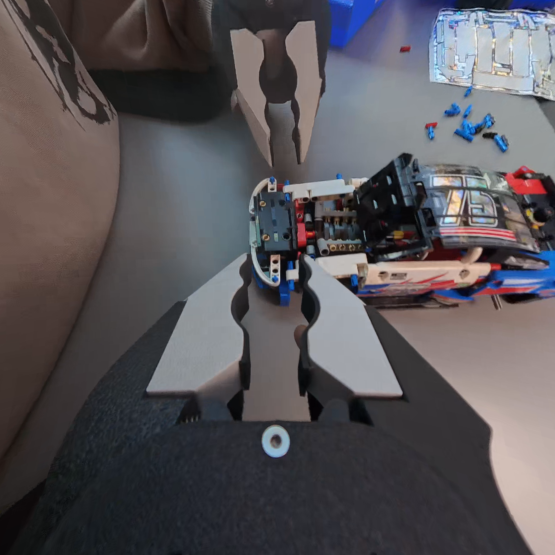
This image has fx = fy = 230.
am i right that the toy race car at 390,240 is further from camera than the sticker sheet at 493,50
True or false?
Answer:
False.
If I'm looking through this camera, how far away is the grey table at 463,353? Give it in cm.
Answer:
Roughly 20cm.
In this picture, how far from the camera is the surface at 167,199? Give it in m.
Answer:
Depth: 0.24m.
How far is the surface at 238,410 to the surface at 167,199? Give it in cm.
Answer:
That's roughly 21cm.
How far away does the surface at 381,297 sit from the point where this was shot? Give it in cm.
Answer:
Depth: 21cm.
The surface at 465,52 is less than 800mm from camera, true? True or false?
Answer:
True.
